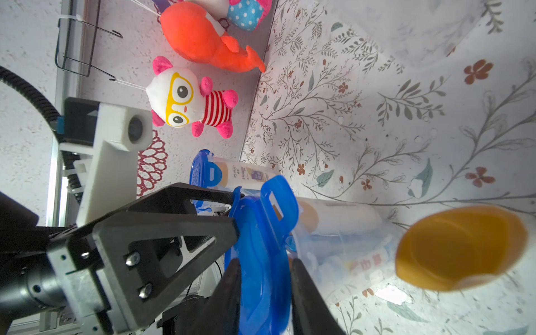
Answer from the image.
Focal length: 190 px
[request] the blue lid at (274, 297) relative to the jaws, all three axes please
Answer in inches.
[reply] 0.1 in right, 0.3 in down and 0.3 in back to get there.
